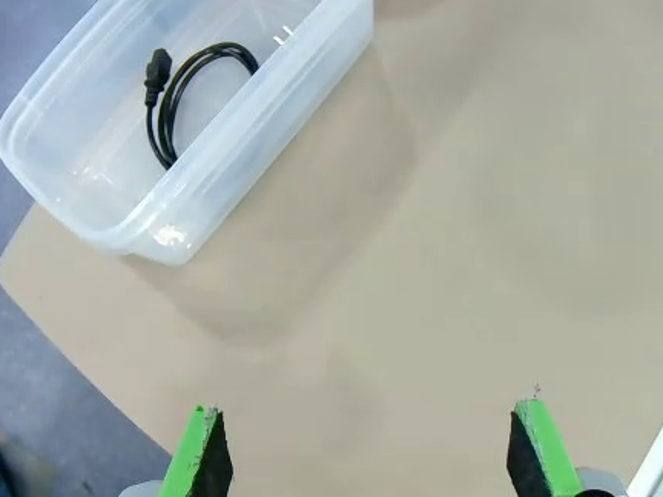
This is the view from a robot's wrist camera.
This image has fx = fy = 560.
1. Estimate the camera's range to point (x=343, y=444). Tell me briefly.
0.395 m from the camera.
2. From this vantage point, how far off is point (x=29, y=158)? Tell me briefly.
About 0.437 m.
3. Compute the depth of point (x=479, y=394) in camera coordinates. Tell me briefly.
0.387 m, roughly.
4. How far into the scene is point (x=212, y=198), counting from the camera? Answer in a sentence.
The depth is 0.432 m.
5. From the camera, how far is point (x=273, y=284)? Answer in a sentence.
I'd say 0.447 m.
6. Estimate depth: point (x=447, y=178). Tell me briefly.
Looks like 0.447 m.
